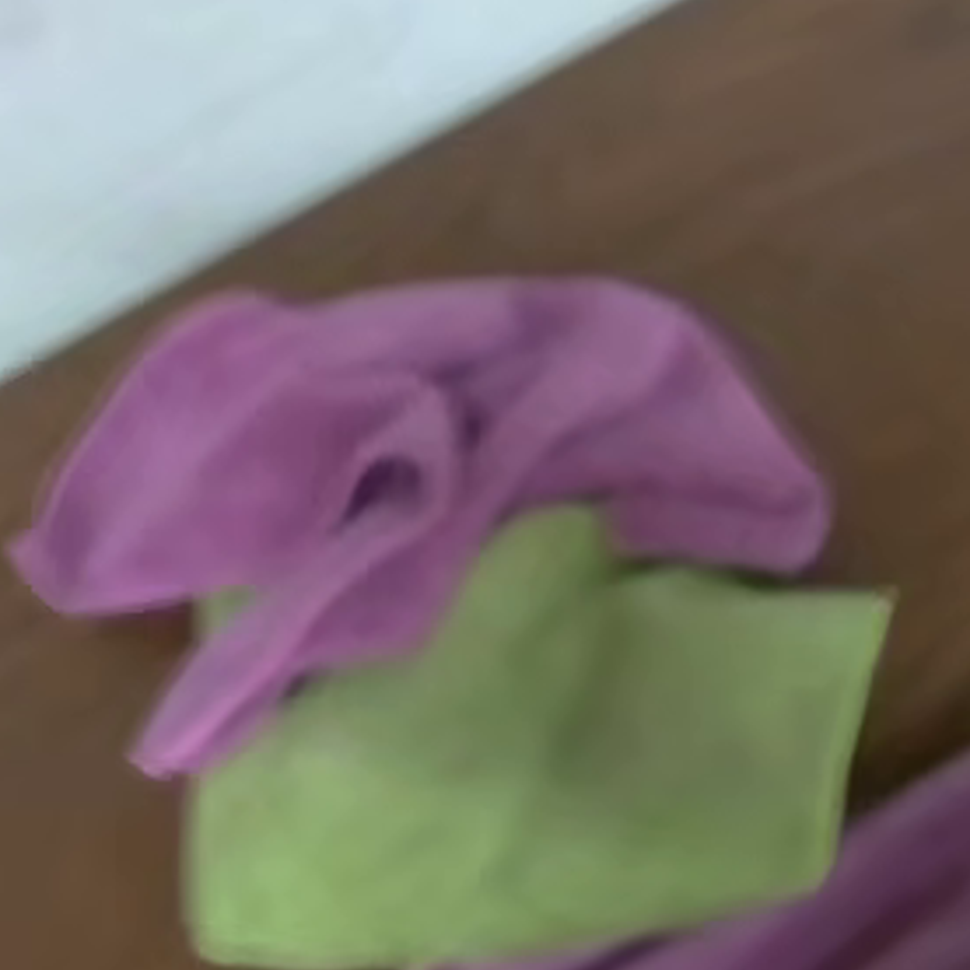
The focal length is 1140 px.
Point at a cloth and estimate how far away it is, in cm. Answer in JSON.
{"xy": [306, 460], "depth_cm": 33.0}
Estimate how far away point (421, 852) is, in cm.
27.2
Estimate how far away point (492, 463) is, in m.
0.316
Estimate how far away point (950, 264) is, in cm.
39.1
